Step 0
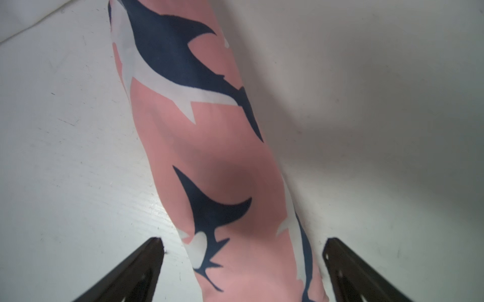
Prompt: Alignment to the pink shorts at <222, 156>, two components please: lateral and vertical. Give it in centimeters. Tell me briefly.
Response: Approximately 1.4 cm to the left and 3.4 cm up.

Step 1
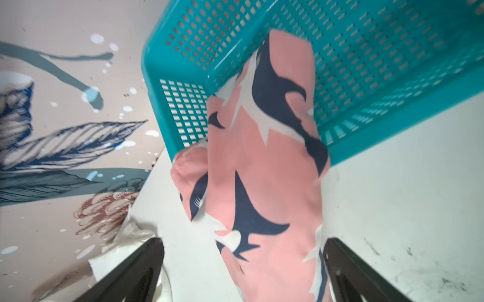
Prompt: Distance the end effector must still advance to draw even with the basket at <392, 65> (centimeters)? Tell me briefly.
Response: Around 14.7 cm to go.

